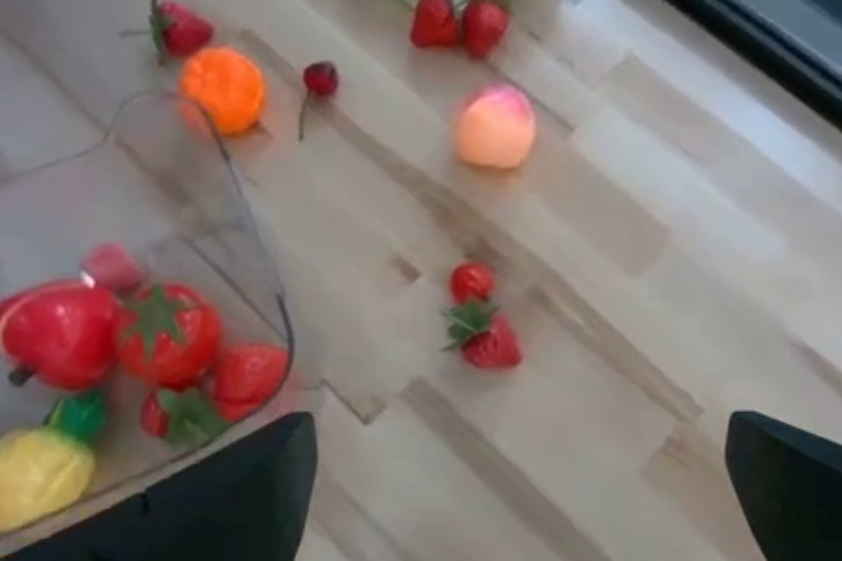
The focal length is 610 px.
Suppose the planner flips the frame vertically. Which side, right or left, holds the tomato near column 167, row 326?
left
To slide the strawberry near column 481, row 335 until it touches the tomato near column 167, row 326, which way, left or right, must the strawberry near column 481, row 335 be pushed as seen in the image?
left
If the gripper visits the orange near column 219, row 81 and then comes home, is the homeward part of the trip rightward as seen from the wrist camera?
yes
To get rid of the orange near column 219, row 81 with a single half-width crop, which side should I cut away, right or left?
left
